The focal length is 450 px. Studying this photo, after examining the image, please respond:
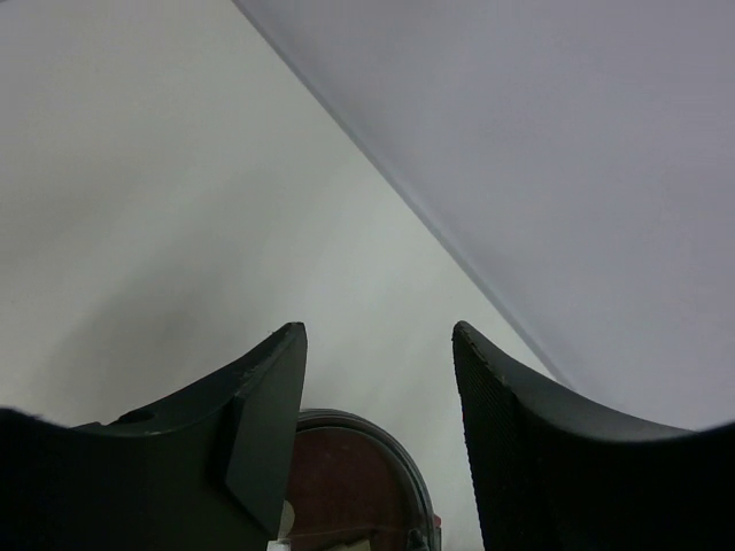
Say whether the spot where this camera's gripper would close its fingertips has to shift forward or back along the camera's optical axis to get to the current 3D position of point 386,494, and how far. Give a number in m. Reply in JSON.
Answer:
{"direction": "forward", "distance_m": 0.090}

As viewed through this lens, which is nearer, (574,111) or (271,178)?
(574,111)

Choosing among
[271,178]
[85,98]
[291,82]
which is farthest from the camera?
[291,82]

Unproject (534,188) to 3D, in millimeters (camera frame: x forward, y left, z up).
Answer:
(455, -164, 89)

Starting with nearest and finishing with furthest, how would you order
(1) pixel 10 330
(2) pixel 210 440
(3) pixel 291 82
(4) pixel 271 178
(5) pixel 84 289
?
(2) pixel 210 440 < (1) pixel 10 330 < (5) pixel 84 289 < (4) pixel 271 178 < (3) pixel 291 82

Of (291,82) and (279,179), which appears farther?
(291,82)

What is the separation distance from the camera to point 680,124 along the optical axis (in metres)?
0.347

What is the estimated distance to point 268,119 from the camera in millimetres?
459

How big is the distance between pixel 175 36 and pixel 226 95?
0.229ft

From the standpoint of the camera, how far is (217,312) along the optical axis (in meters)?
0.387

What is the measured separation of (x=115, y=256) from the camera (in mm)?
351

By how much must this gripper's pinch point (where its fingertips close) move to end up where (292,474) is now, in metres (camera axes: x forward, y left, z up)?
(0.065, 0.040, -0.076)

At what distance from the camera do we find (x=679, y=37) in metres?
0.310

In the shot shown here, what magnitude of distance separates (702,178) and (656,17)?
0.450ft

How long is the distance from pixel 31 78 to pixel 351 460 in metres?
0.376

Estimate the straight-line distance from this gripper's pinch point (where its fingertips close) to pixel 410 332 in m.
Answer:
0.357

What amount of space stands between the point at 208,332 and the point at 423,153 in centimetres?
29.2

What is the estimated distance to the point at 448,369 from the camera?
20.47 inches

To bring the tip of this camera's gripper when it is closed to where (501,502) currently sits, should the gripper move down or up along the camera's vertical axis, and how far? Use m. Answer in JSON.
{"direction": "down", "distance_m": 0.027}

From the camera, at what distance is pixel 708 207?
381mm

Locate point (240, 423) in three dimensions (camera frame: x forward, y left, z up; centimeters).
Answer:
(8.4, 2.5, -2.8)

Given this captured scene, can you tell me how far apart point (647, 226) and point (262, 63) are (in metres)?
0.420

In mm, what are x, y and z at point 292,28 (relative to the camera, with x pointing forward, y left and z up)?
(467, 85, 260)

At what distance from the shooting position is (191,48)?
1.407 ft

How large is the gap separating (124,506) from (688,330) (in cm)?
56.7

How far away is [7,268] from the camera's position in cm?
31.2

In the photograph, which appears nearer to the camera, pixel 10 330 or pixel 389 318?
pixel 10 330
